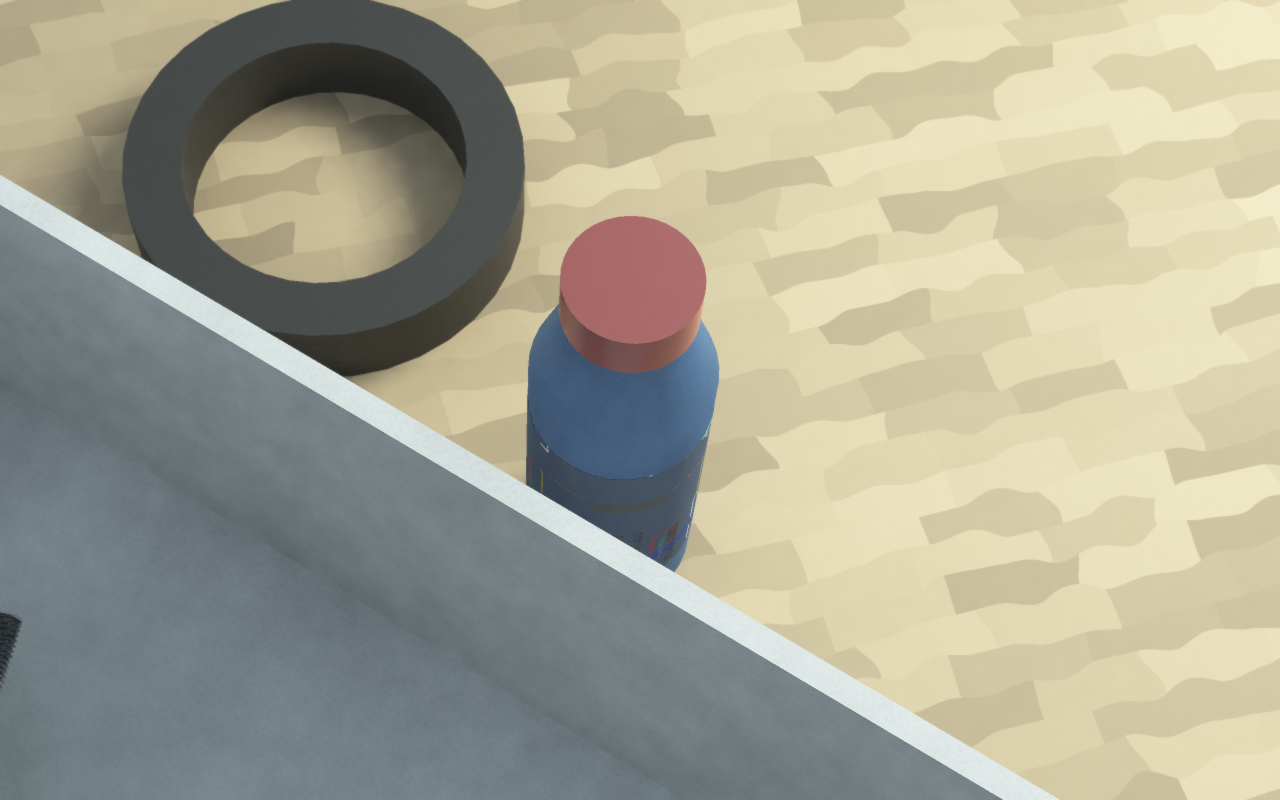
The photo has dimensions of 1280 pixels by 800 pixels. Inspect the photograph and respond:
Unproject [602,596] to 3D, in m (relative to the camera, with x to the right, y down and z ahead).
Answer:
(-0.008, 0.040, 0.432)

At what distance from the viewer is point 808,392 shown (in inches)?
22.43

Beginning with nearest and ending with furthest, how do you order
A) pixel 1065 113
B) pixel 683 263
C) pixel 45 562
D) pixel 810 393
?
pixel 683 263
pixel 45 562
pixel 810 393
pixel 1065 113

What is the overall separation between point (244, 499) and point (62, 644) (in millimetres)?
59

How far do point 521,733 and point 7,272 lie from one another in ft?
0.540

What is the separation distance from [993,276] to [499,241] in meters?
0.140

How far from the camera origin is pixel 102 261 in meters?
0.439

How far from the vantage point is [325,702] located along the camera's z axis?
0.521m

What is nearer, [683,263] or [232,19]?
[683,263]

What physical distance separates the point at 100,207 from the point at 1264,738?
1.117 ft

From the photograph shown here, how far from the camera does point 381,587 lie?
0.513 metres

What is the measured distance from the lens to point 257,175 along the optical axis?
59.0 cm

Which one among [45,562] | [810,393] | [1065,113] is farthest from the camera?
[1065,113]

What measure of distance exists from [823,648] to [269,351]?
6.99 inches

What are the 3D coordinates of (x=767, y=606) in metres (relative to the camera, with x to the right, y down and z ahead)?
(0.033, 0.053, 0.542)

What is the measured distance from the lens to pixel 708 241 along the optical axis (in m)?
0.589

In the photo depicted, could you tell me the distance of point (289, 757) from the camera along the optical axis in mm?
515

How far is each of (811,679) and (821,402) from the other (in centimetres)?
17.0

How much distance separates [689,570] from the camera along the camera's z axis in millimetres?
545

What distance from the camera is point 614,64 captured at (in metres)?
0.614

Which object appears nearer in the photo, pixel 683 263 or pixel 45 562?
pixel 683 263

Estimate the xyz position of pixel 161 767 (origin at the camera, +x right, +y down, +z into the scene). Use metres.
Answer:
(-0.116, 0.089, 0.512)
